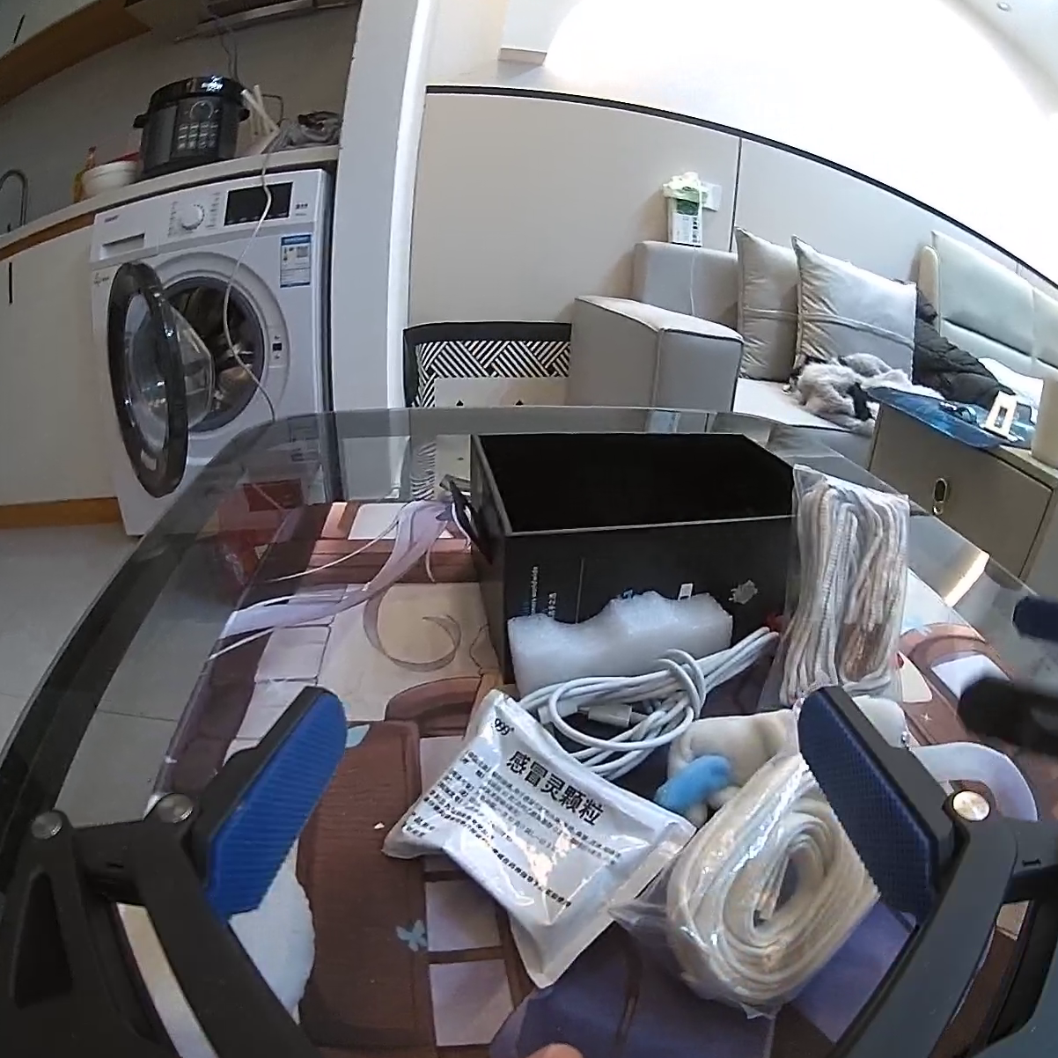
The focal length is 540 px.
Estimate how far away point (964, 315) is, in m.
1.69
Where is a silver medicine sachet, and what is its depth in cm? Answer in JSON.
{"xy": [543, 829], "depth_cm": 14.9}
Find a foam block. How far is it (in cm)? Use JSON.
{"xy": [622, 644], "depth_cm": 20.7}
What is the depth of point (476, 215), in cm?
142.7
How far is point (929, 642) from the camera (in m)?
0.27
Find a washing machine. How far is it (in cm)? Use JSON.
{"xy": [226, 327], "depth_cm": 93.6}
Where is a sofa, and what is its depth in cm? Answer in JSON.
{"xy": [692, 353], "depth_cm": 97.2}
